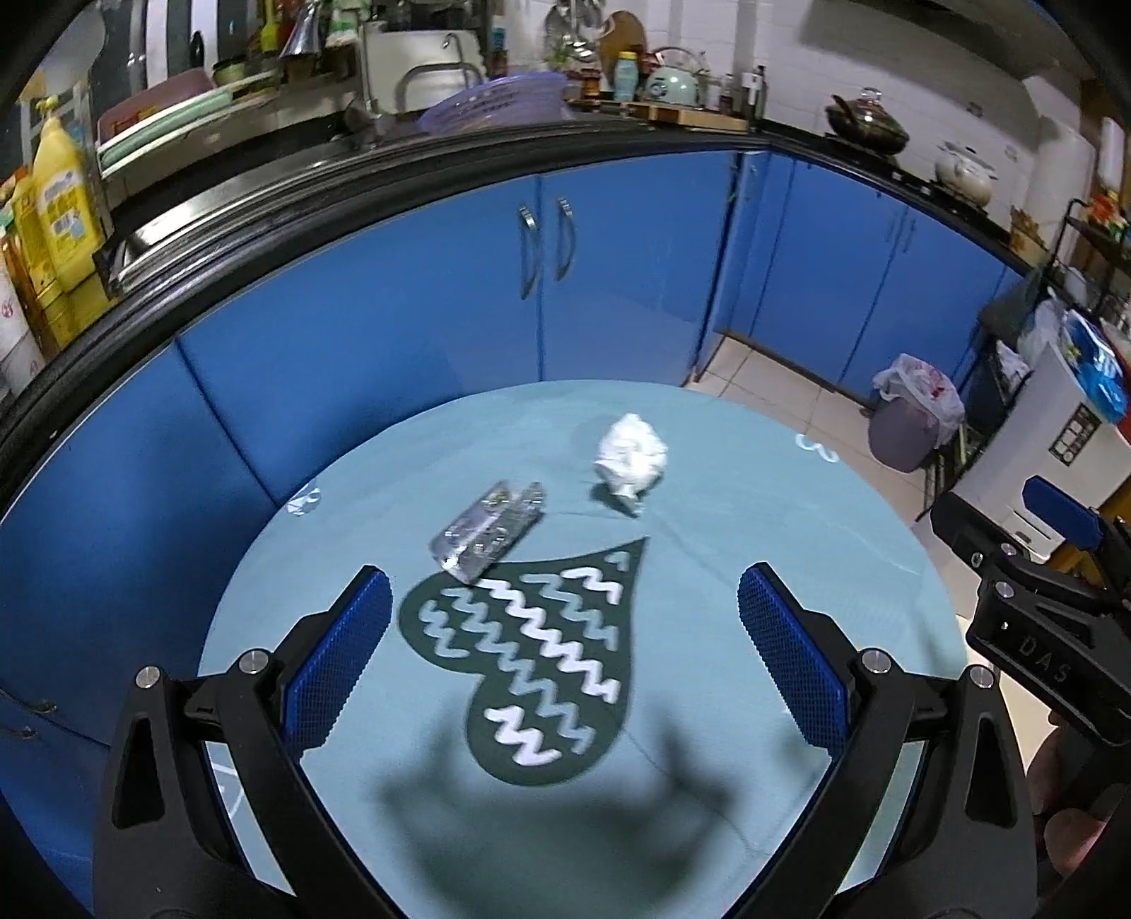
**The crumpled white paper wad — how wide is it in reality? (in centimetres) Answer in JSON.**
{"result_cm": 4.9}

**How far is the light blue cloth at column 777, row 510 located from the crumpled white paper wad at column 632, row 454? (in centimetres) Answer in JSON.**
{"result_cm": 11.9}

